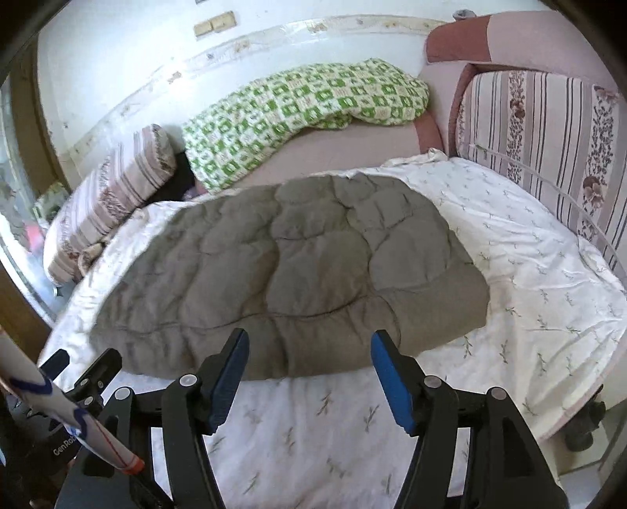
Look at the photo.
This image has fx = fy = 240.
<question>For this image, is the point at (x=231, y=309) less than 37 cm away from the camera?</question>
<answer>yes</answer>
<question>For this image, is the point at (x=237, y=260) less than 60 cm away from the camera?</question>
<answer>yes</answer>
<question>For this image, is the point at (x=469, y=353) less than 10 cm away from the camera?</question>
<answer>no</answer>
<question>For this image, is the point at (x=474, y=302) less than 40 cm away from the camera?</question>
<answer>yes</answer>
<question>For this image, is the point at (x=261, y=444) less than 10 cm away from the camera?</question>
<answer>no</answer>
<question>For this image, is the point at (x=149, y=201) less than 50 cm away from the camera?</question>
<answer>no</answer>
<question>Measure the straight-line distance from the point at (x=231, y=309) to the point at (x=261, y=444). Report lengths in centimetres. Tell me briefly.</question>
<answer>Roughly 13.6 cm in a straight line.</answer>
